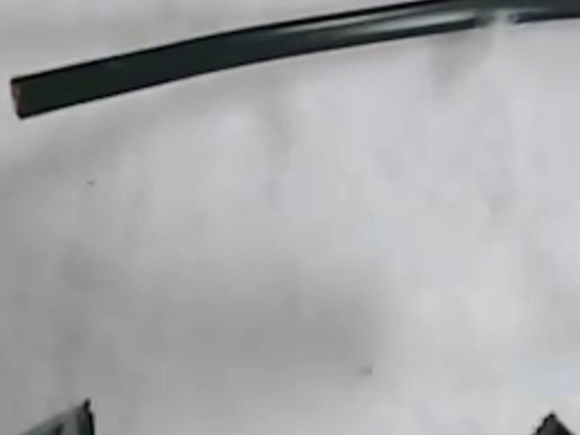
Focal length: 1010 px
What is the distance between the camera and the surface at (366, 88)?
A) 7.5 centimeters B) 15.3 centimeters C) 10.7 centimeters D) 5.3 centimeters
B
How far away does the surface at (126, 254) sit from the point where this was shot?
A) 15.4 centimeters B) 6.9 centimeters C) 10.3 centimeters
A
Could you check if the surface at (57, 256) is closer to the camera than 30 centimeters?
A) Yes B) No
A
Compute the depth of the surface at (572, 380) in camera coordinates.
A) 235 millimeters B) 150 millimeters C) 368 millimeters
B
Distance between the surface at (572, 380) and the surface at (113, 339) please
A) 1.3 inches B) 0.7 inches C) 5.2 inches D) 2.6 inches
D
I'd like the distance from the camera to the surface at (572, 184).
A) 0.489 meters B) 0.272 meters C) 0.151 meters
C
